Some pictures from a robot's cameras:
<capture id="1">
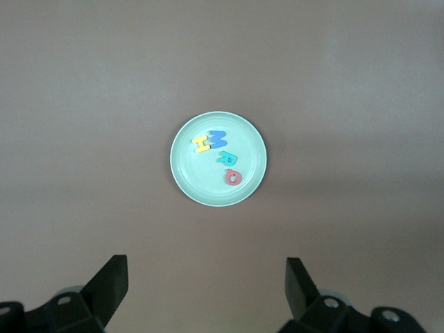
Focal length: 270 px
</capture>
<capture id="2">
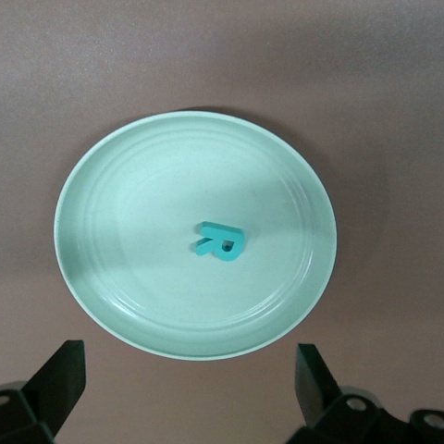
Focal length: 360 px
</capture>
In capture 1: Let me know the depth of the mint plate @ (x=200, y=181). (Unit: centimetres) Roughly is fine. 59 centimetres from the camera.
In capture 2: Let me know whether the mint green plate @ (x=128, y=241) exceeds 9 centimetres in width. yep
